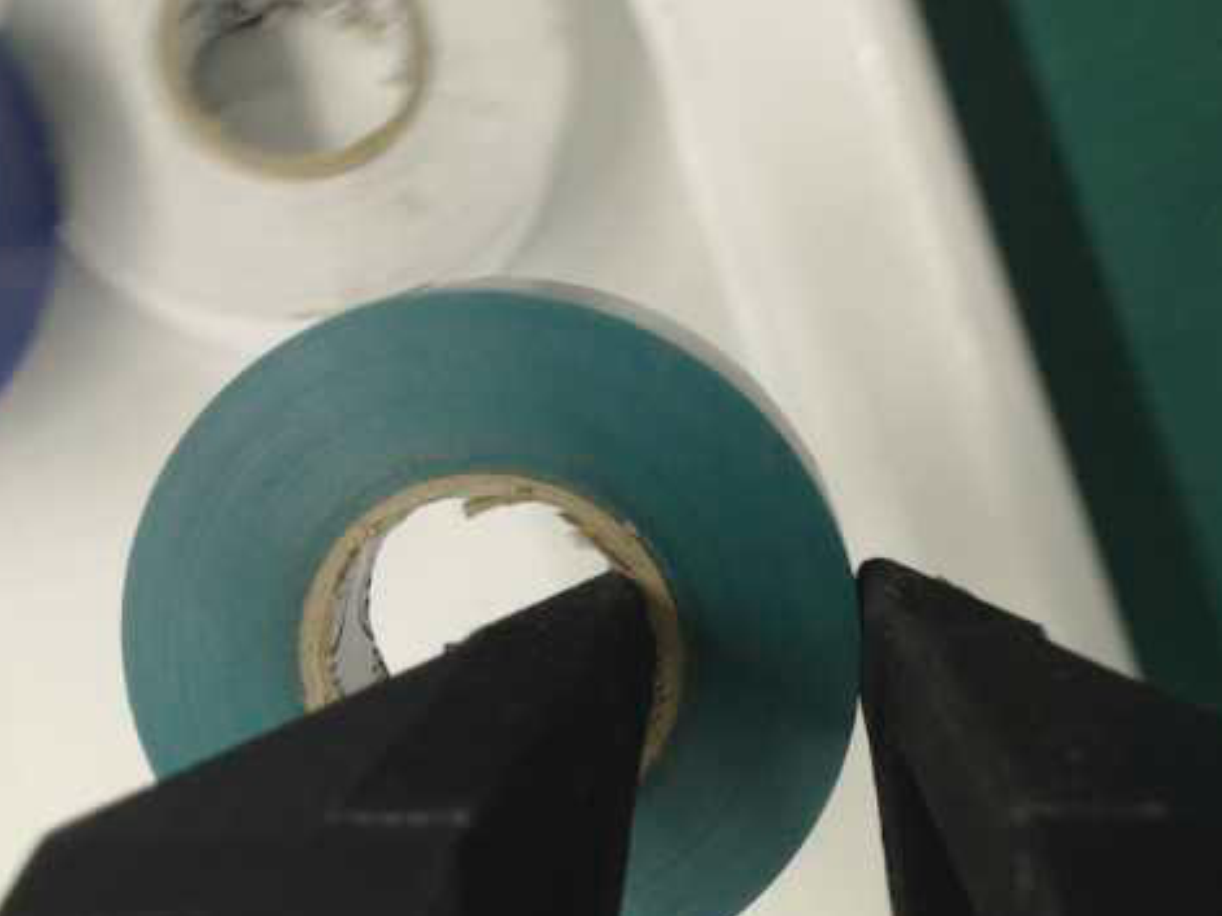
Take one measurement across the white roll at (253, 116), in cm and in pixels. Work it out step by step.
Real size ≈ 6.9 cm
Edge pixels: (53, 116), (566, 116)
Size in pixels = 566 − 53 = 513 px
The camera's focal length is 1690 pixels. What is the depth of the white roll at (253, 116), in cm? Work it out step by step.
Depth = focal length × real size / size in pixels = 1690 × 6.9 / 513 = 22.7 cm
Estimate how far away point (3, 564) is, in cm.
23.3
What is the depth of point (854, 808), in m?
0.251
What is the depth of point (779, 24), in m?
0.240
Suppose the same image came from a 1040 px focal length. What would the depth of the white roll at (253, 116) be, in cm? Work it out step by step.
Depth = focal length × real size / size in pixels = 1040 × 6.9 / 513 = 14.0 cm
